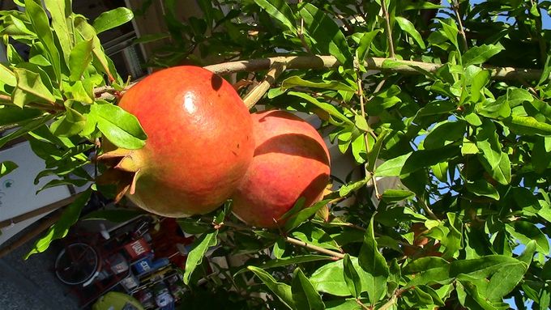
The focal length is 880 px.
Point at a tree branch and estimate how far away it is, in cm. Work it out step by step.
Position in the image: (334, 61)
Edge pixels: (94, 91), (541, 71)
Size in the image = sqrt((541 - 94)^2 + (91 - 71)^2) = 447 px
True size: about 29.8 cm
Depth = focal length * true size / size in the image = 880 * 29.8 / 447 = 58.7 cm
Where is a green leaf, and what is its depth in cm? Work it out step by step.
Position in the image: (289, 261)
Edge pixels: (235, 273), (332, 257)
Size in the image = sqrt((332 - 235)^2 + (273 - 257)^2) = 98 px
True size: about 6.2 cm
Depth = focal length * true size / size in the image = 880 * 6.2 / 98 = 55.7 cm
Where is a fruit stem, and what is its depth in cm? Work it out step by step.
Position in the image: (264, 85)
Edge pixels: (245, 105), (283, 62)
Size in the image = sqrt((283 - 245)^2 + (105 - 62)^2) = 57 px
True size: about 3.5 cm
Depth = focal length * true size / size in the image = 880 * 3.5 / 57 = 54.0 cm
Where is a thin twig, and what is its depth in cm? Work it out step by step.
Position in the image: (365, 137)
Edge pixels: (359, 74), (377, 198)
Size in the image = sqrt((377 - 359)^2 + (198 - 74)^2) = 125 px
True size: about 8.5 cm
Depth = focal length * true size / size in the image = 880 * 8.5 / 125 = 59.8 cm
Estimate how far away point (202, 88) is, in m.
0.48
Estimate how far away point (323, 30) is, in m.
0.60
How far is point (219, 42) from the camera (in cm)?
75.5
